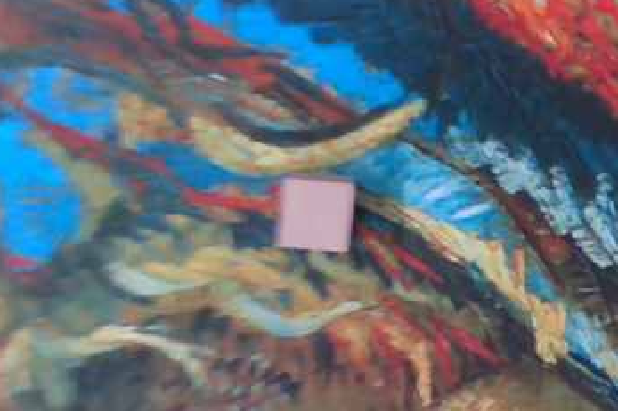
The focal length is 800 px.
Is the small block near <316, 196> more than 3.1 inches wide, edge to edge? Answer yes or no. no
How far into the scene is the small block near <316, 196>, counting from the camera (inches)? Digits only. 13.3
